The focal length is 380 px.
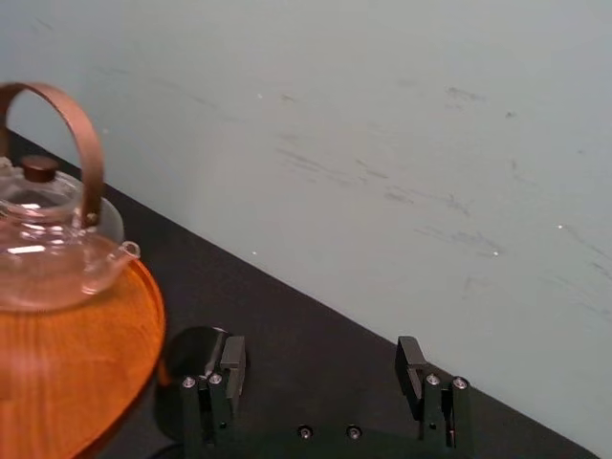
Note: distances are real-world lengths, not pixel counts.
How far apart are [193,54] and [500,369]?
53.4cm

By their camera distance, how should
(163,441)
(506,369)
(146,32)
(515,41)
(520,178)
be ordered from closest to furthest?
(163,441), (515,41), (520,178), (506,369), (146,32)

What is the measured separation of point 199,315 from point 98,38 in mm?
420

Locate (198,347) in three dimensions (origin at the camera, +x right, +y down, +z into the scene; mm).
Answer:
(-92, 94, 313)

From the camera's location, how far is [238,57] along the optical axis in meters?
0.45

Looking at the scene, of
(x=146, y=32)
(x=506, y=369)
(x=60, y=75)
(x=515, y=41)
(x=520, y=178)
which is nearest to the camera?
(x=515, y=41)

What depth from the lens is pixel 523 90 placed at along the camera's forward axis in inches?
13.74

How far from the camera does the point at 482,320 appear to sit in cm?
42.7

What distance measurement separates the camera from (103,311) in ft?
1.18

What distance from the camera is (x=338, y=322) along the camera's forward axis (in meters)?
0.47

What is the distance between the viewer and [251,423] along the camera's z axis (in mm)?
312

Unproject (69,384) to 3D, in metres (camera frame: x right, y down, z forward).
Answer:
(-0.184, 0.115, 0.287)

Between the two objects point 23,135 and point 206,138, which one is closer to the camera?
point 206,138

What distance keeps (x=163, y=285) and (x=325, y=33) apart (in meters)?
0.33

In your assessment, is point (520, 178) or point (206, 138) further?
point (206, 138)

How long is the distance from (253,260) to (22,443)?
31.8cm

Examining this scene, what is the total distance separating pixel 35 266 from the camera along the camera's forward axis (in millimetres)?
310

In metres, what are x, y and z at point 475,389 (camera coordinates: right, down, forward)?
(0.197, 0.182, 0.440)

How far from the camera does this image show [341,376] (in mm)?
390

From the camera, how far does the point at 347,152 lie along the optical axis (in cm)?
43.2

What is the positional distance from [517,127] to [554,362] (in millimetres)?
258

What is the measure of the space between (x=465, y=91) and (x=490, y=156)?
6.9cm
